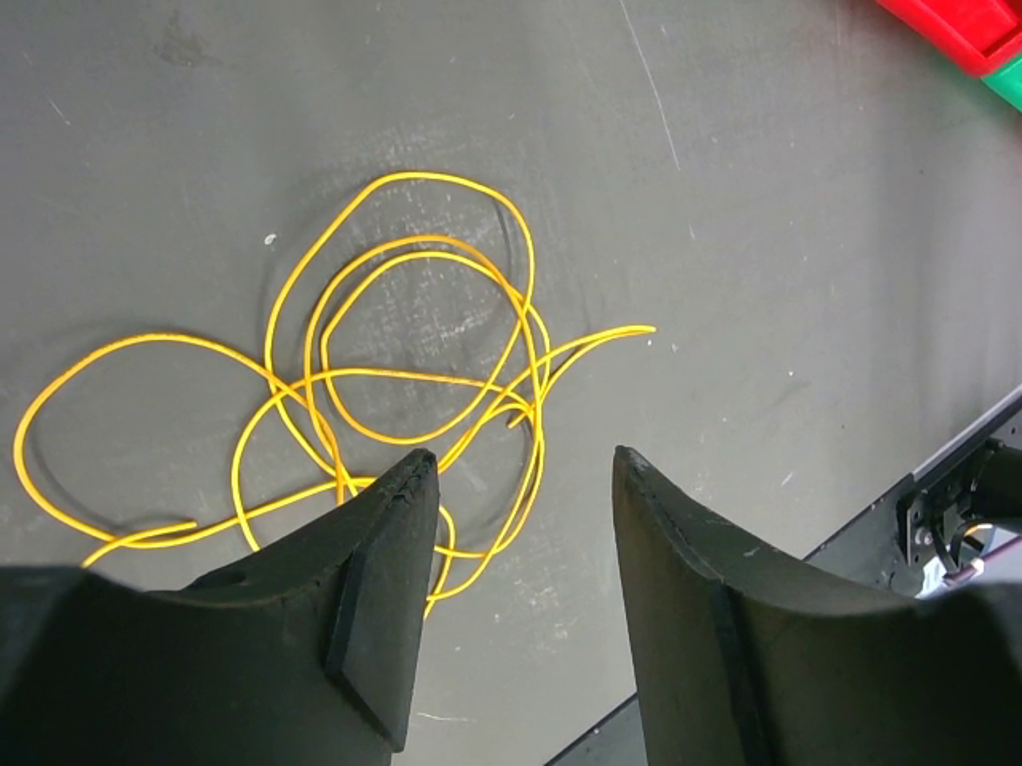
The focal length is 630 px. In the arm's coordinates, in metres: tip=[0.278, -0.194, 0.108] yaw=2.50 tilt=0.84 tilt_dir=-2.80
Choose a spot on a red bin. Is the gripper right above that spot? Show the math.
Red bin: pixel (978, 32)
Where the gripper would land: (391, 393)
Offset right in the picture ≈ 0.292 m
Offset up in the picture ≈ 0.155 m
Picture right, in the arm's axes = (cos(yaw), sin(yaw)) = (cos(2.50), sin(2.50)) = (-0.801, 0.598)
Picture up, in the arm's axes = (-sin(yaw), cos(yaw)) = (-0.598, -0.801)
Move = offset right × picture right + offset up × picture up = 0.292 × (-0.801, 0.598) + 0.155 × (-0.598, -0.801) = (-0.327, 0.050) m
Target = tip + move = (0.278, -0.194) + (-0.327, 0.050) = (-0.049, -0.144) m
Length of the move = √((-0.327)² + 0.050²) = 0.331 m
Lined up (within 0.02 m)? 0.331 ≥ 0.02, so no
